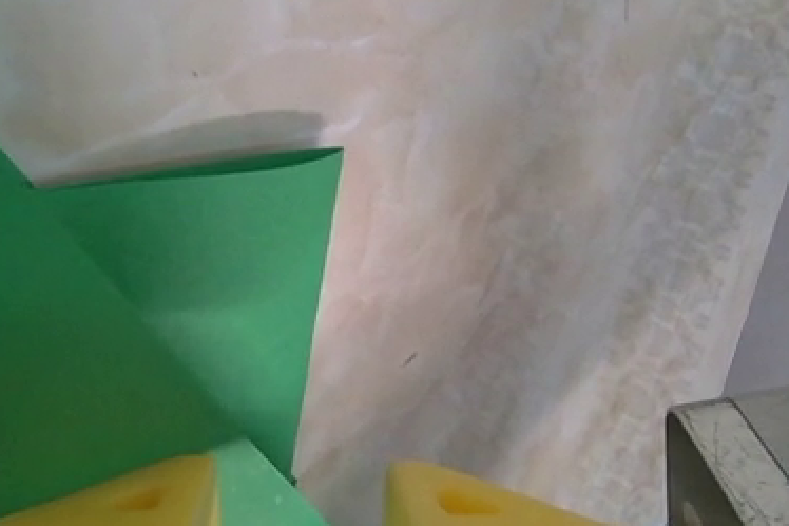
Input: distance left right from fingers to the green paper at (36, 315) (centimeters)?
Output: Close to 2.7cm left.
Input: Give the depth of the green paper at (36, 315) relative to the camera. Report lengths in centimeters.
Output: I'd say 8.3cm.
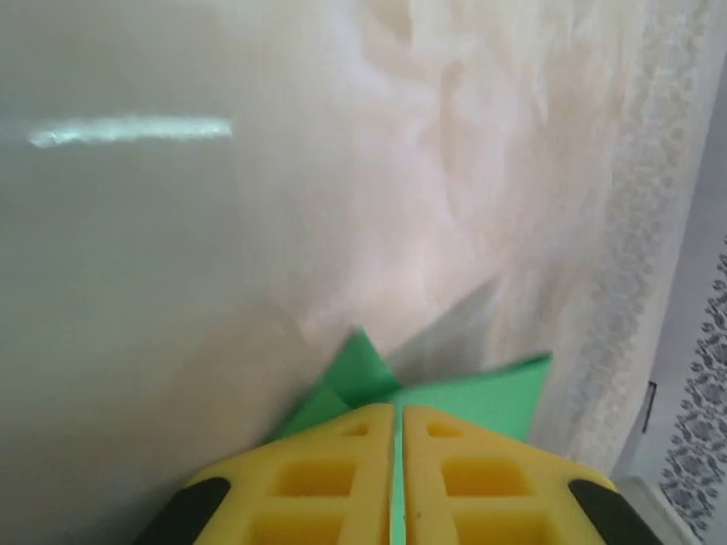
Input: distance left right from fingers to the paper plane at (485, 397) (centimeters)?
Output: Close to 2.4cm right.
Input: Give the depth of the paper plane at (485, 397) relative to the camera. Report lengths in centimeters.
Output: I'd say 13.7cm.
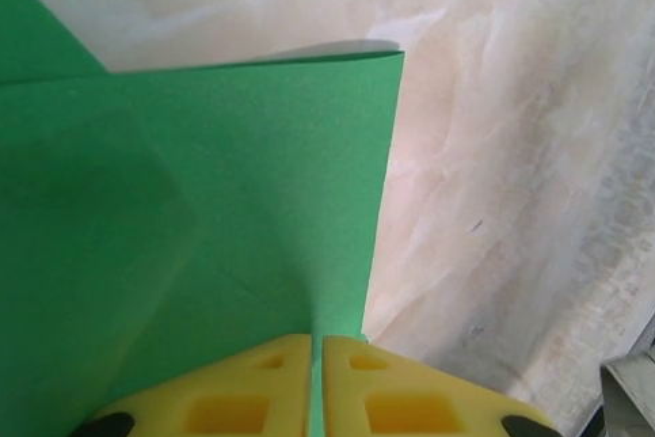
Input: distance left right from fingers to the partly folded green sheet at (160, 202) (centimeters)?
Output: Close to 1.8cm left.
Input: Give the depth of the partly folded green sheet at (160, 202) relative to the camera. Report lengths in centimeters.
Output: I'd say 6.2cm.
